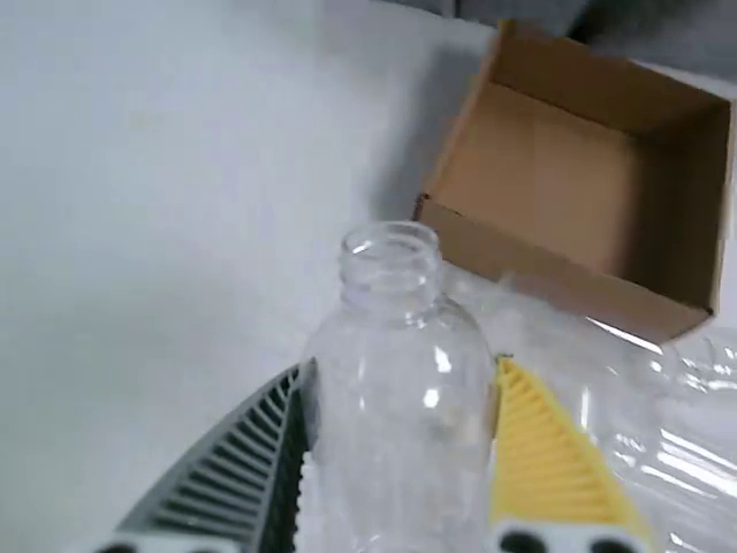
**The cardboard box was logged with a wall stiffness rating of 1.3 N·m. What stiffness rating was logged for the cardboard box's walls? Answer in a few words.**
1.3 N·m

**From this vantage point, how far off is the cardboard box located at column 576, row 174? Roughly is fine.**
approx. 35 centimeters

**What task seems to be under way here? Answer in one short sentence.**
The gripper seems to be picking up a clear bottle, perhaps to put it in the box.

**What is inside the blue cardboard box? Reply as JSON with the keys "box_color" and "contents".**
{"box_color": "brown, not blue", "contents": "nothing visible"}

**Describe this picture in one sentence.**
A gripper with one dark grey finger and one yellow finger holds a clear, open bottle above a white surface, with an open cardboard box and more clear plastic items nearby.

